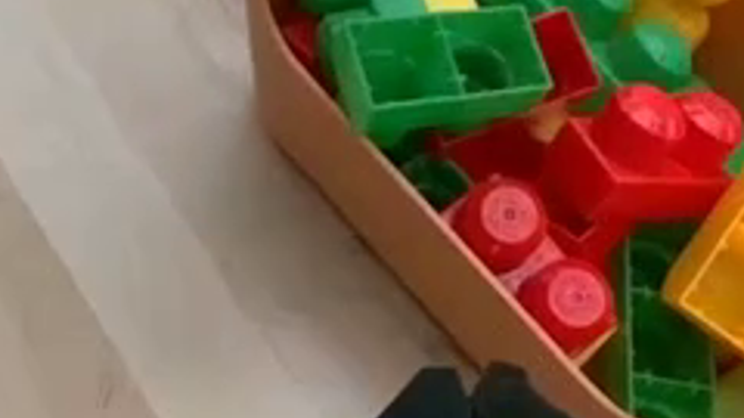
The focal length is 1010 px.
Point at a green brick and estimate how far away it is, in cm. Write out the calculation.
Location: (435, 69)
Opposite edges: (425, 16), (450, 128)
Size in pixels = √((450 − 425)² + (128 − 16)²) = 115 px
Real size ≈ 3.7 cm
Depth = focal length × real size ÷ size in pixels = 1010 × 3.7 ÷ 115 = 32.5 cm
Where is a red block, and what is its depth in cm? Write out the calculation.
Location: (612, 165)
Opposite edges: (567, 212), (687, 135)
Size in pixels = √((687 − 567)² + (212 − 135)²) = 143 px
Real size ≈ 4.7 cm
Depth = focal length × real size ÷ size in pixels = 1010 × 4.7 ÷ 143 = 33.2 cm
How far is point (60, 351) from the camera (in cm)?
34.2
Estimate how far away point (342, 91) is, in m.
0.325
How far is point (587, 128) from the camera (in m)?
0.338
